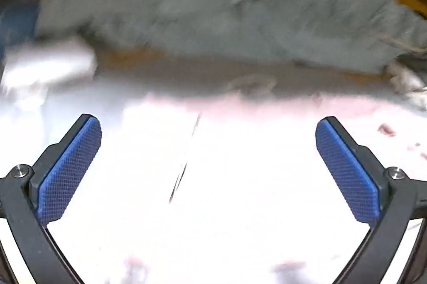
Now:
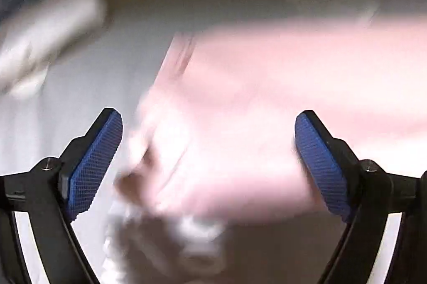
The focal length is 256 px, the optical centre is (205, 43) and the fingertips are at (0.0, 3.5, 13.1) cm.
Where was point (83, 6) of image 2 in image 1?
[83, 59]
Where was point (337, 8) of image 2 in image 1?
[246, 100]
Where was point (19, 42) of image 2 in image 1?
[31, 68]
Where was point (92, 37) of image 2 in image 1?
[81, 84]
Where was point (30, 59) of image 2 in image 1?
[35, 83]
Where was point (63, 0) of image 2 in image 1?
[65, 48]
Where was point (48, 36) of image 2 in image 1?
[51, 70]
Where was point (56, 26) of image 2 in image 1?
[58, 64]
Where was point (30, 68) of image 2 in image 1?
[34, 90]
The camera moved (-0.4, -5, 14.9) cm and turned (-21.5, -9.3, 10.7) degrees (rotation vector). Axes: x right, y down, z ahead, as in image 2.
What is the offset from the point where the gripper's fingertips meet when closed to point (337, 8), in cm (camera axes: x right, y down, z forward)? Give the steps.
Match in image 1: (246, 100)
Lens distortion: too large to triangulate
Depth ≈ 28.3 cm
Right of the camera ≈ 16.1 cm
Down from the camera ≈ -4.2 cm
Offset = (right, down, depth) − fingertips = (16.1, -4.2, 28.3) − (0.0, 3.5, 13.1) = (16.1, -7.7, 15.2) cm
Between the fingers? no
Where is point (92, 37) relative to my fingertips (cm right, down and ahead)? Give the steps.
Match in image 1: (81, 84)
Lens distortion: too large to triangulate
Depth ≈ 30.6 cm
Right of the camera ≈ -14.6 cm
Down from the camera ≈ -0.8 cm
Offset = (right, down, depth) − fingertips = (-14.6, -0.8, 30.6) − (0.0, 3.5, 13.1) = (-14.6, -4.3, 17.5) cm
Between the fingers? no
